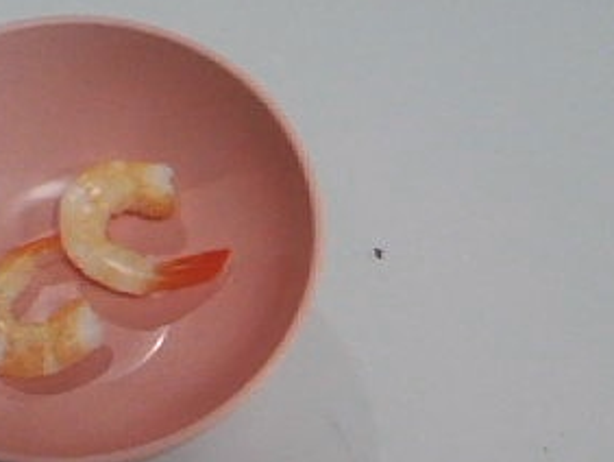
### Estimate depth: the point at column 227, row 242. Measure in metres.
It's 0.323 m away.

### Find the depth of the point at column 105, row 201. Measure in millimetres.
Depth: 322 mm.

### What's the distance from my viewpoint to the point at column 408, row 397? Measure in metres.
Looks like 0.329 m.

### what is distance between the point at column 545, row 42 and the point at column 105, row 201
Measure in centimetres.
17.3 cm or so.

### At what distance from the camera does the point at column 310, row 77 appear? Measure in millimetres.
Approximately 382 mm.

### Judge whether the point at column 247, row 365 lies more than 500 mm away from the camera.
no

